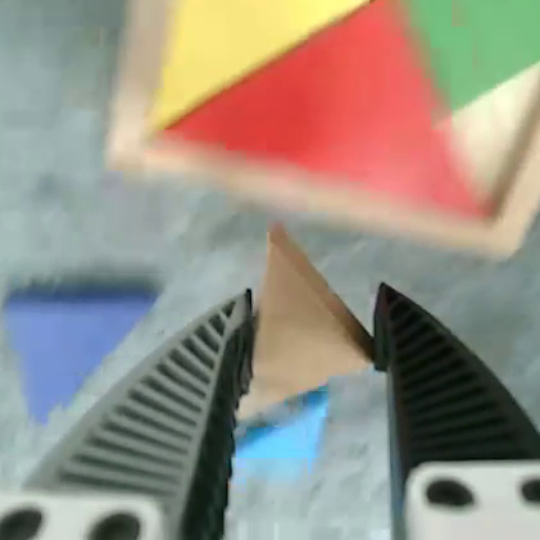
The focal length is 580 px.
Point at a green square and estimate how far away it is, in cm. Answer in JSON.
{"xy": [484, 17], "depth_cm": 15.3}
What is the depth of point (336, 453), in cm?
22.7
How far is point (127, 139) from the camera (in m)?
0.165
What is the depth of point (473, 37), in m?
0.155
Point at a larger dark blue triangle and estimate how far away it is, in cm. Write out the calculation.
Pixel: (64, 329)
Endpoints: (23, 290), (102, 360)
Span in the image = sqrt((102 - 23)^2 + (360 - 290)^2) = 106 px
True span: about 3.4 cm
Depth = focal length * true span / span in the image = 580 * 3.4 / 106 = 18.6 cm
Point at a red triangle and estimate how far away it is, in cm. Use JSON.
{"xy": [346, 109], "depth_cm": 16.1}
